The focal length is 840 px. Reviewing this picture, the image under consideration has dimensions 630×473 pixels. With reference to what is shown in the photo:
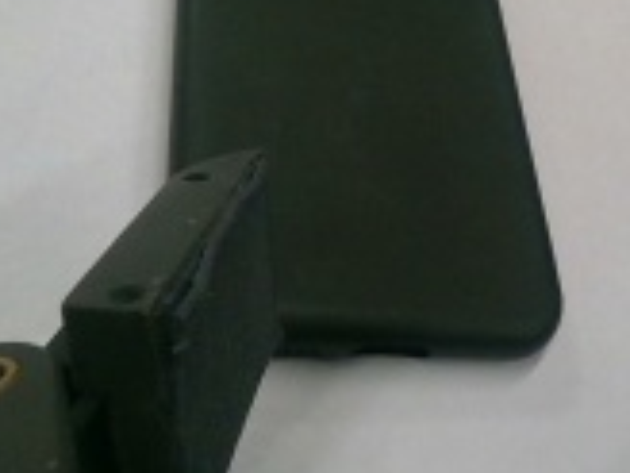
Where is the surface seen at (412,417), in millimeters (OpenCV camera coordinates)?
(19, 34, 157)

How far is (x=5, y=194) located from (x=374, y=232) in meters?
0.07

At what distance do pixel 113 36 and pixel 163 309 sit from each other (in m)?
0.12

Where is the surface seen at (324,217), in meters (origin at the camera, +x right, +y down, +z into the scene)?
(0.002, -0.004, 0.160)

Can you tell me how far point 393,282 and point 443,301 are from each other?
1.0 cm

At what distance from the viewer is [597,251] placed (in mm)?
187

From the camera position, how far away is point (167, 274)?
0.244ft

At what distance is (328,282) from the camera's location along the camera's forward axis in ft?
0.51

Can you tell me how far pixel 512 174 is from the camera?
0.581ft

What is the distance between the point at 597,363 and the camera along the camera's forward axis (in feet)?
0.57

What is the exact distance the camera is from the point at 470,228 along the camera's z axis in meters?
0.17

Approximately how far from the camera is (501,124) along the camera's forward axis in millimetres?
183

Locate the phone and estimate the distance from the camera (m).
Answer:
(355, 86), 0.176 m

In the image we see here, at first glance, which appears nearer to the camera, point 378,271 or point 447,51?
point 378,271

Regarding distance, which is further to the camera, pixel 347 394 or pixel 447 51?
pixel 447 51

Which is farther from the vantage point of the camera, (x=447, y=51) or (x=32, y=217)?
(x=447, y=51)

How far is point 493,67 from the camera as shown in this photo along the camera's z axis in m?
0.19

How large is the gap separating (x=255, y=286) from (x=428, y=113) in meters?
0.10
